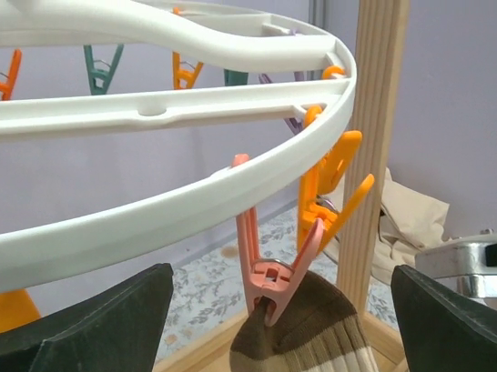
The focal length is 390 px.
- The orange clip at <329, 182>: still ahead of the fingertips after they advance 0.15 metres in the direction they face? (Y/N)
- N
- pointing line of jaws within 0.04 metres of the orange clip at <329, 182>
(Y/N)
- Y
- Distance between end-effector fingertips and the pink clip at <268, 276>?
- ~0.011 metres
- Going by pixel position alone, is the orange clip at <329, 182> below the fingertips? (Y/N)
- N
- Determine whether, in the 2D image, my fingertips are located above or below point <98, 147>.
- below
